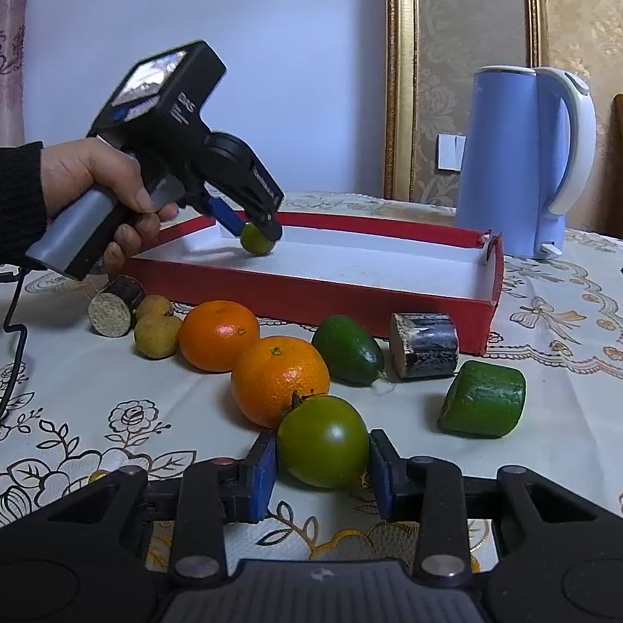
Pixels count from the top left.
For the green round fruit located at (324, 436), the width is 3.0 cm.
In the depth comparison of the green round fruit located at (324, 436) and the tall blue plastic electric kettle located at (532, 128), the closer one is the green round fruit.
